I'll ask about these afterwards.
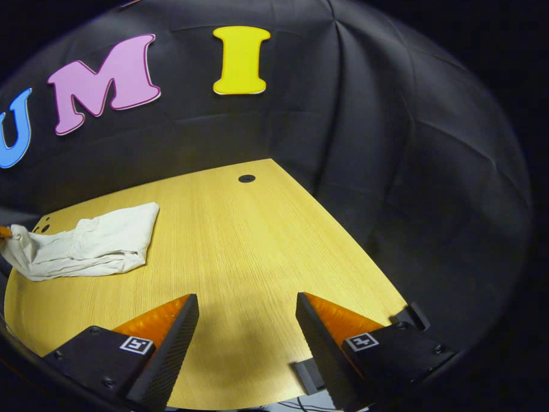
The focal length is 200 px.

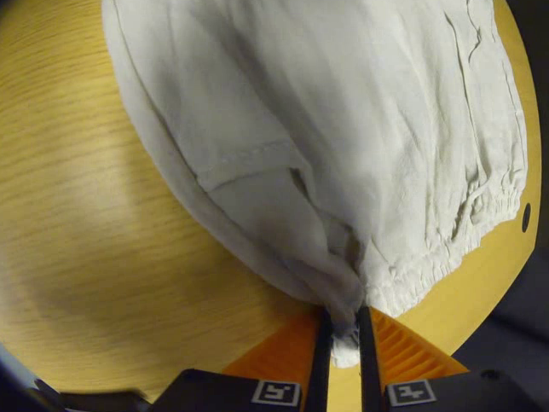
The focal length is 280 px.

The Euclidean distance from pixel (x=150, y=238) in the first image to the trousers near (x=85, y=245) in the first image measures 0.214 m.
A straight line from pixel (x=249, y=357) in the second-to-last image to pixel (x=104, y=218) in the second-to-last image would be 0.547 m long.
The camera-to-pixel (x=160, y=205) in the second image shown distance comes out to 0.103 m.
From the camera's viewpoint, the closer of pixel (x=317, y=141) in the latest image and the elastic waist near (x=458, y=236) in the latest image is pixel (x=317, y=141) in the latest image.
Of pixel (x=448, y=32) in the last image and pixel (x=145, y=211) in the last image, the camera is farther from pixel (x=448, y=32) in the last image.
